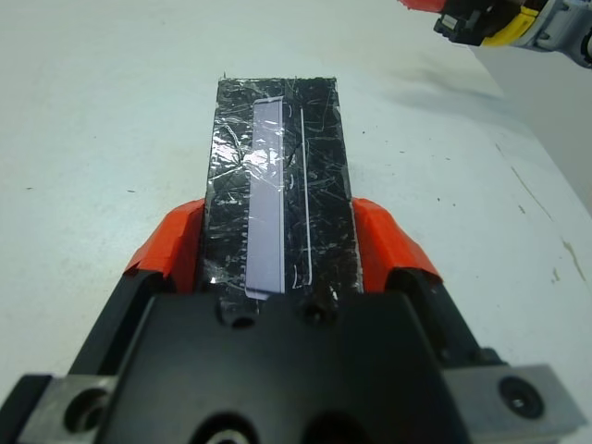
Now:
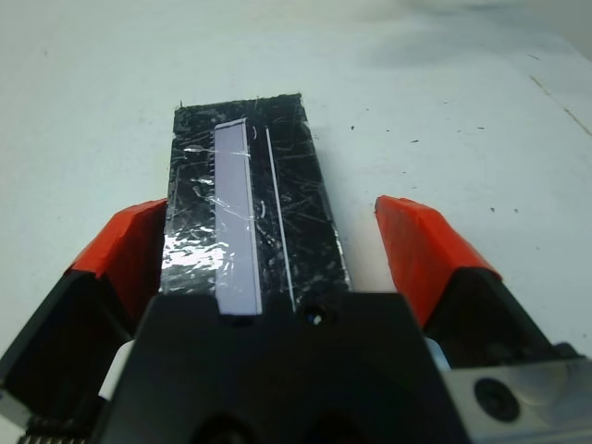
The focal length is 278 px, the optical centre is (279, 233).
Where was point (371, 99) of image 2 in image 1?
[379, 118]
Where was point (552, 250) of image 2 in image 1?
[465, 228]
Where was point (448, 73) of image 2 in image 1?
[436, 121]
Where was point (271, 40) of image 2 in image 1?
[324, 65]
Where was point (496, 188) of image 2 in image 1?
[441, 187]
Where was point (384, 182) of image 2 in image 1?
[370, 161]
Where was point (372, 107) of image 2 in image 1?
[377, 122]
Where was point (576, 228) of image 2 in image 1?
[488, 223]
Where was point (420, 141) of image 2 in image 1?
[402, 149]
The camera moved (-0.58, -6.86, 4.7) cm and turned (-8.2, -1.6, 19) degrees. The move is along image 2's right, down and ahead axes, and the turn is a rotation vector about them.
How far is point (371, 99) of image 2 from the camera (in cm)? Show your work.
Same point in image 1: (379, 118)
Lens distortion: small
Corrected for the turn = (379, 118) rotated by (8.2, 1.6, -19) degrees = (342, 36)
Disparity in y = 36 - 99 = -63 px
Pixels from centre = 36 - 233 = -197 px
Depth = (focal length * move down - pixels from centre * move ahead) / disparity = (278 * (-6.86) - (-197) * 4.7) / (-63) = (-1907.08 - (-925.9)) / (-63) = -981.18 / (-63) = 15.6 cm
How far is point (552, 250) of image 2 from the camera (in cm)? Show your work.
Same point in image 1: (465, 228)
Lens distortion: small
Corrected for the turn = (465, 228) rotated by (8.2, 1.6, -19) degrees = (463, 123)
Disparity in y = 123 - 250 = -127 px
Pixels from centre = 123 - 233 = -110 px
Depth = (focal length * move down - pixels from centre * move ahead) / disparity = (278 * (-6.86) - (-110) * 4.7) / (-127) = (-1907.08 - (-517)) / (-127) = -1390.08 / (-127) = 10.9 cm
